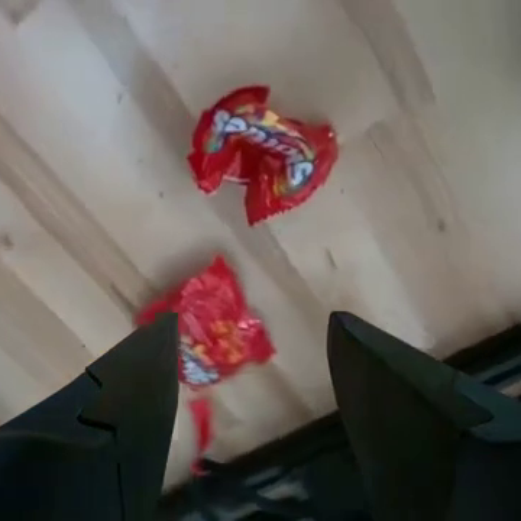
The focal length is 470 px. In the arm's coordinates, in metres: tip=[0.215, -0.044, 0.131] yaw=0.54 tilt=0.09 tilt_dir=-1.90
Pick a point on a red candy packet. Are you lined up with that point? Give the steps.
Red candy packet: at (264, 151)
Going straight down, the gripper lands at: (263, 189)
Gap right in the image ~ 0.000 m
Gap up in the image ~ 0.017 m
Image right, in the arm's axes = (cos(yaw), sin(yaw)) = (cos(0.54), sin(0.54)) = (0.858, 0.514)
Image up, in the arm's axes = (-sin(yaw), cos(yaw)) = (-0.514, 0.858)
Move = gap right * image right + gap up * image up = 0.000 * (0.858, 0.514) + 0.017 * (-0.514, 0.858) = (-0.009, 0.015) m
Goal = tip + move = (0.215, -0.044) + (-0.009, 0.015) = (0.206, -0.029) m
Length of the move = sqrt((-0.009)**2 + 0.015**2) = 0.017 m
Lined up (within 0.02 m)? 0.017 < 0.02, so yes
